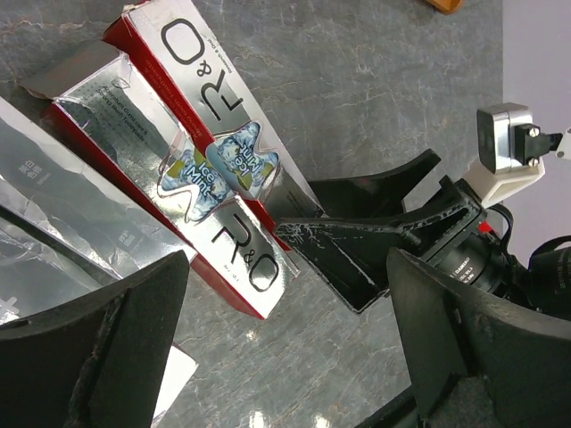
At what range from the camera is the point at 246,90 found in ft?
0.778

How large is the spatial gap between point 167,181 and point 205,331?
0.124 metres

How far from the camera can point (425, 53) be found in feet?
1.573

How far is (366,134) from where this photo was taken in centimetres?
39.3

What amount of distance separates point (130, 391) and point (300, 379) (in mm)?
263

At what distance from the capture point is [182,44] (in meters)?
0.205

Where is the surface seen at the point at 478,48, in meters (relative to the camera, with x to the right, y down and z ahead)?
(0.330, -0.293, 0.607)

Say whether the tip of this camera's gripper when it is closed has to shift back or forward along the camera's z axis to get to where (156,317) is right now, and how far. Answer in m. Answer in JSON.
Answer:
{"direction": "back", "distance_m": 0.033}

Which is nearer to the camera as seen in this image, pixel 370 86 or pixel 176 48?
pixel 176 48

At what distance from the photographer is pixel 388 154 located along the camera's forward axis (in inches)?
16.67

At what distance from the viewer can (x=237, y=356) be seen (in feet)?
0.932

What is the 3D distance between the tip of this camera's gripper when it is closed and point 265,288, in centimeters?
10.9

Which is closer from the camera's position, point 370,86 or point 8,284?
point 8,284

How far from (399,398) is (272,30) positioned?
457 millimetres

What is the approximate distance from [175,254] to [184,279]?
0.014m

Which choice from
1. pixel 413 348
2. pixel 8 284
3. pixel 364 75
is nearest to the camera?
pixel 413 348

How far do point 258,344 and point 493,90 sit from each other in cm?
65.2

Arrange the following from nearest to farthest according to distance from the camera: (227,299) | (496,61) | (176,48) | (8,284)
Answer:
1. (8,284)
2. (176,48)
3. (227,299)
4. (496,61)

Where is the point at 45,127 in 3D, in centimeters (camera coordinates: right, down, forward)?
(-13.6, -4.9, 19.2)

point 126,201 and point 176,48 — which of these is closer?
point 126,201

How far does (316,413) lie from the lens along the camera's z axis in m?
0.348

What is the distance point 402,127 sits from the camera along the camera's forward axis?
44.4 cm

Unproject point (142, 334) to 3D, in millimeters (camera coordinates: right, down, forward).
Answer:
(-45, 36, 105)

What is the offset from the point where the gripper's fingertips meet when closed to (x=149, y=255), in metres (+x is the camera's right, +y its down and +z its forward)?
(-0.075, 0.003, 0.041)

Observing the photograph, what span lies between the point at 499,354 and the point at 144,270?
0.105 m

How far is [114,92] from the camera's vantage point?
0.596 feet

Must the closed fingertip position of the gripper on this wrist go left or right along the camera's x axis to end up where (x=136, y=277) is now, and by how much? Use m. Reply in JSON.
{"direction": "left", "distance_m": 0.048}
